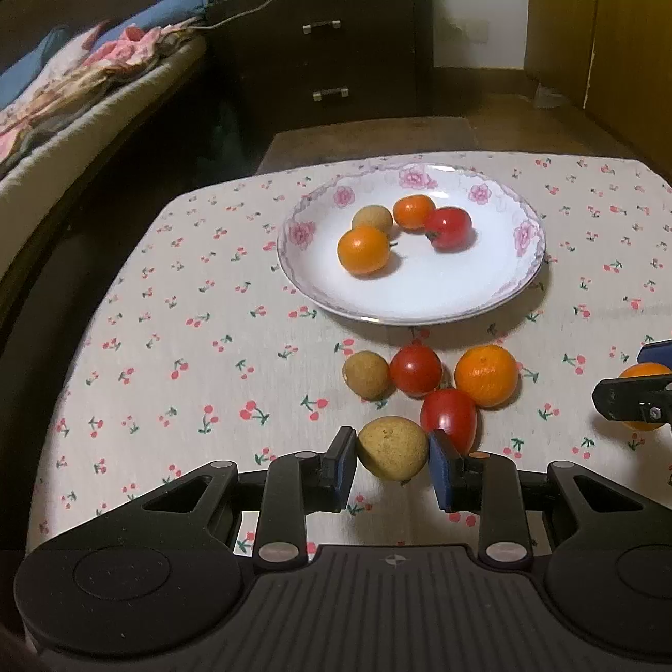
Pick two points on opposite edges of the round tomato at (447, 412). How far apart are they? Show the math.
True span ≈ 3.1 cm
Opposite edges: (425, 398), (475, 432)
Span in pixels = √((475 − 425)² + (432 − 398)²) = 60 px
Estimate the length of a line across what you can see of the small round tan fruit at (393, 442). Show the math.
True span ≈ 2.6 cm
Opposite edges: (393, 416), (393, 480)
Span in pixels = 480 − 416 = 64 px
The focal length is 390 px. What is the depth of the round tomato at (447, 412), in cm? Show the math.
Distance = focal length × true span / span in pixels = 390 × 3.1 / 60 = 20.1 cm
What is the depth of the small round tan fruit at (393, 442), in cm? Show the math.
Distance = focal length × true span / span in pixels = 390 × 2.6 / 64 = 15.8 cm
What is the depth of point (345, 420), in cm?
21.4
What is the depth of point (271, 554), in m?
0.061
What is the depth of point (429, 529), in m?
0.177
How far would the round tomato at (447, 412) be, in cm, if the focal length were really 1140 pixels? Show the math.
Distance = focal length × true span / span in pixels = 1140 × 3.1 / 60 = 58.9 cm
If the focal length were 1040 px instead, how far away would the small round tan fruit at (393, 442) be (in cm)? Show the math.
Distance = focal length × true span / span in pixels = 1040 × 2.6 / 64 = 42.2 cm
